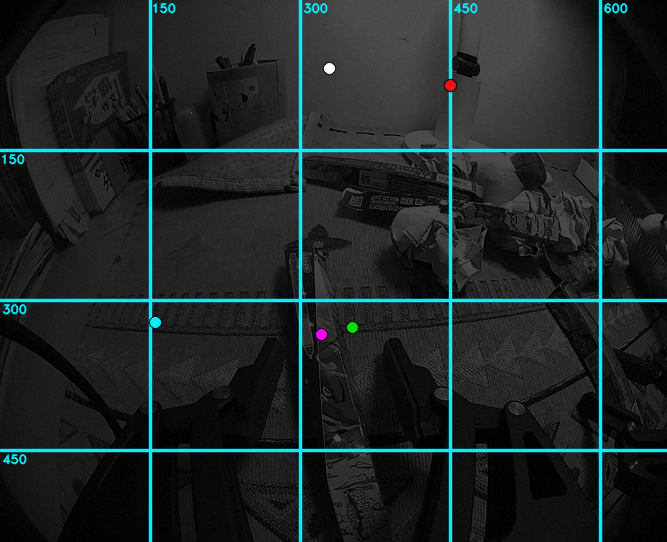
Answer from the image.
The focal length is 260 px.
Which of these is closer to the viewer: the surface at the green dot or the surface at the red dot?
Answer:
surface at the green dot
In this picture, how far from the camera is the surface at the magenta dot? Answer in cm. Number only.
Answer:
11.4
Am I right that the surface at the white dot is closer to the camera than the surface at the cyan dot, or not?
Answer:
No.
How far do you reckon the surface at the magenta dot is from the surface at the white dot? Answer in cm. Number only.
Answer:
33.8
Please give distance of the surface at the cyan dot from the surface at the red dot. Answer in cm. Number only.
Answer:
37.7
